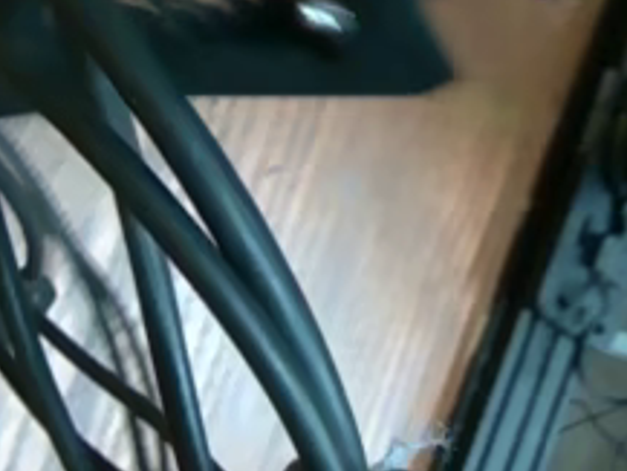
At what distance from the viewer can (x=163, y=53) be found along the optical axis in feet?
0.473

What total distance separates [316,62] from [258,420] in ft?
0.773

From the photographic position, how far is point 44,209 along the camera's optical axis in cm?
29.1

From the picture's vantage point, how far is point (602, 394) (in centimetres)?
211.6

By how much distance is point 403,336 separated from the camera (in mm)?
401

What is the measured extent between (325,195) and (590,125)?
0.483 feet

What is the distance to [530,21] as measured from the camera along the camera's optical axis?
1.397 ft

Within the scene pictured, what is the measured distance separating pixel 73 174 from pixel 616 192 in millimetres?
255

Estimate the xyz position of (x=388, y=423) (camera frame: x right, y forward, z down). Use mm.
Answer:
(32, 403, 79)

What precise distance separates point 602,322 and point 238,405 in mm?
190

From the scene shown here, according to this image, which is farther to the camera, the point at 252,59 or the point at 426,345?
the point at 426,345

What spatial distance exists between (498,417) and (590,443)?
182.2 cm

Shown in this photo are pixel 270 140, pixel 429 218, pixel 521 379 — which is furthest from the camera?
pixel 521 379

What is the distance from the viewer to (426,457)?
42.1cm

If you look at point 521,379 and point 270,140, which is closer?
point 270,140

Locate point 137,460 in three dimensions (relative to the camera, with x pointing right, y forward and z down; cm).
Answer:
(-5.9, 32.6, 7.6)

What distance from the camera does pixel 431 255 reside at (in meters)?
0.406

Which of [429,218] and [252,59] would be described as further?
[429,218]

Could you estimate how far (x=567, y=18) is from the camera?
0.445 m

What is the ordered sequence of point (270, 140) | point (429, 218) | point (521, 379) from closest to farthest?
1. point (270, 140)
2. point (429, 218)
3. point (521, 379)

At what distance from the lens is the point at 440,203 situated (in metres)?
0.406

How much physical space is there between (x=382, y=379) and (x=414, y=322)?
0.029m

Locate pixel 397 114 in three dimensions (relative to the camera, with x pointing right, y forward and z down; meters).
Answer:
(0.035, 0.381, -0.050)
